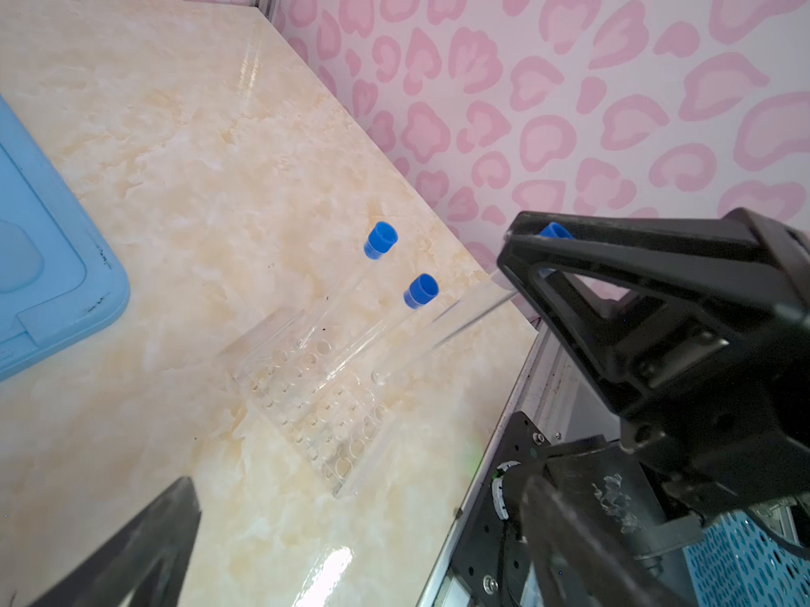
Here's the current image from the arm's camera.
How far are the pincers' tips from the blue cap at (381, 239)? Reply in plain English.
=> The Euclidean distance from the gripper fingertips to the blue cap at (381, 239) is 14 centimetres.
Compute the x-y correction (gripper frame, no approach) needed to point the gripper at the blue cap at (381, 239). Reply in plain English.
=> Aligning the claw with the blue cap at (381, 239) in the tool frame takes 2 centimetres right and 3 centimetres up.
